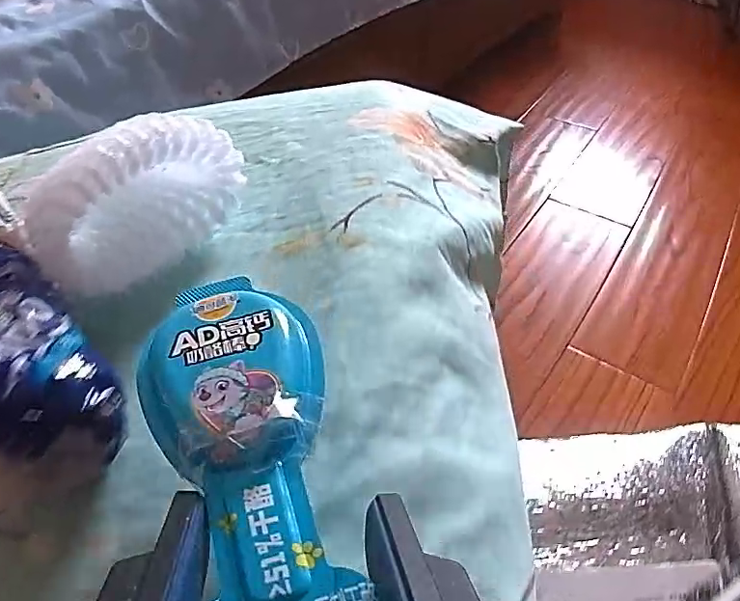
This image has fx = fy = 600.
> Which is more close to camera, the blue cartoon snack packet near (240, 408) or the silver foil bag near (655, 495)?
The blue cartoon snack packet is in front.
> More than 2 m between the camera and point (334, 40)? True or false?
false
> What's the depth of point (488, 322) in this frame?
Roughly 22.1 cm.
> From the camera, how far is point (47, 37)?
Its depth is about 55.3 cm.
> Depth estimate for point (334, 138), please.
It's about 26.0 cm away.
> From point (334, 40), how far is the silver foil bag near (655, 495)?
Somewhere around 79.0 cm.
